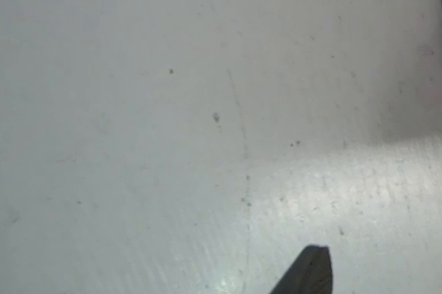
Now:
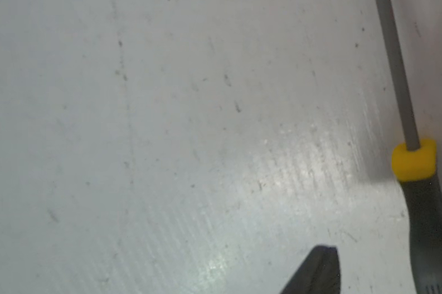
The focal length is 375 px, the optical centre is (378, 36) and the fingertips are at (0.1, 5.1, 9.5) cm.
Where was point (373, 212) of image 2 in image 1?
out of view
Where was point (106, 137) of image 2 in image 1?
[226, 249]
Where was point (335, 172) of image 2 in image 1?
[421, 287]
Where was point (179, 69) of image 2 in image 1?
[295, 199]
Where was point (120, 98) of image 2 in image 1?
[242, 220]
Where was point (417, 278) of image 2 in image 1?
out of view
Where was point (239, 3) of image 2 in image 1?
[350, 151]
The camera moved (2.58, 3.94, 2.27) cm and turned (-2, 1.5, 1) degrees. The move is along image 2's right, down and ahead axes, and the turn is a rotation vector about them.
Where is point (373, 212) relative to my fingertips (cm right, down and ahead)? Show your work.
In image 1: out of view, so can't triangulate
Depth ≈ 11.4 cm
Right of the camera ≈ -0.2 cm
Down from the camera ≈ 5.0 cm
From the fingertips = (right, down, depth) - fingertips = (-0.2, 5.0, 11.4) - (0.1, 5.1, 9.5) = (-0.3, -0.1, 1.9) cm
Between the fingers? no
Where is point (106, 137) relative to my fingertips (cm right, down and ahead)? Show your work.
In image 1: (226, 249)
Lens distortion: small
Corrected for the turn = (226, 249) rotated by (2, -1.5, -1) degrees = (221, 237)
Parallax in x = 221 - 106 = 115 px
Pixels from centre = 221 - 378 = -157 px
Depth = (focal length × move right - pixels from centre × move ahead) / parallax = (375 × 2.58 - (-157) × 2.27) / 115 = (967.5 - (-356.39)) / 115 = 1323.89 / 115 = 11.5 cm
Right of the camera ≈ -8.4 cm
Down from the camera ≈ 2.9 cm
From the fingertips = (right, down, depth) - fingertips = (-8.4, 2.9, 11.5) - (0.1, 5.1, 9.5) = (-8.5, -2.2, 2.0) cm
Between the fingers? no
